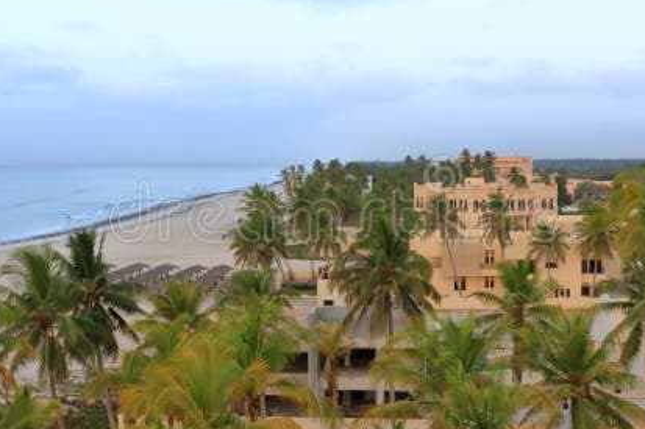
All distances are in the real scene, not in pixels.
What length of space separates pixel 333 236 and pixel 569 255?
19.4m

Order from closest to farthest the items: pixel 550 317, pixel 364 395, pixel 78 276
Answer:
pixel 550 317 → pixel 78 276 → pixel 364 395

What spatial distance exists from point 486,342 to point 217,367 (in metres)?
5.70

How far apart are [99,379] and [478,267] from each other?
2517cm

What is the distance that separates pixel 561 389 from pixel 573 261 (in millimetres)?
27468

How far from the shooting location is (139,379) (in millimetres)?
18683

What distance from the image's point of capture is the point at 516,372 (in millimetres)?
20653

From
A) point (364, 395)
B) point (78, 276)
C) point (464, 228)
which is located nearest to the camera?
point (78, 276)

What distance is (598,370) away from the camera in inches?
572

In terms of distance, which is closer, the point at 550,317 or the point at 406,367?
the point at 406,367

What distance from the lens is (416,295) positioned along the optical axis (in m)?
26.2

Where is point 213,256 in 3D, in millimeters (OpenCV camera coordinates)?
(-11607, 4535, 78517)

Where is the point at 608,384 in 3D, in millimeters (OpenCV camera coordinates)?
(5761, 3436, 14619)

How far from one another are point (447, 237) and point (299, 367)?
15707mm

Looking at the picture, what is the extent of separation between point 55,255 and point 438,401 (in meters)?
14.3

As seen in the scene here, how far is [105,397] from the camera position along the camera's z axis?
23050mm

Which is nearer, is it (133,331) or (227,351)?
(227,351)

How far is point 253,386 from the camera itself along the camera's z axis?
14.6 meters

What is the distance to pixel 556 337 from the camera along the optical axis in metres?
15.3

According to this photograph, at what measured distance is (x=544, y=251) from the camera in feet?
128

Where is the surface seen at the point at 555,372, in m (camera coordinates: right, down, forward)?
(4.80, 3.26, 14.97)

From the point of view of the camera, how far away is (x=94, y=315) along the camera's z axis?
975 inches

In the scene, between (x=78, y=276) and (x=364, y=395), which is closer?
(x=78, y=276)
